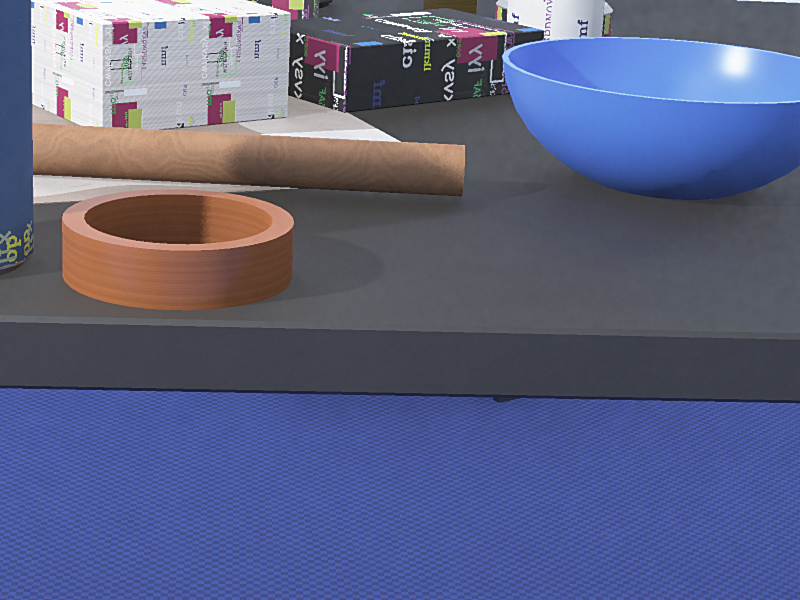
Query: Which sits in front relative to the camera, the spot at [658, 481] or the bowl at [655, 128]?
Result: bowl at [655, 128]
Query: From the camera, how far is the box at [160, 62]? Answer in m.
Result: 0.97
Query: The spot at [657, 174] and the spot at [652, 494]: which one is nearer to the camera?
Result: spot at [657, 174]
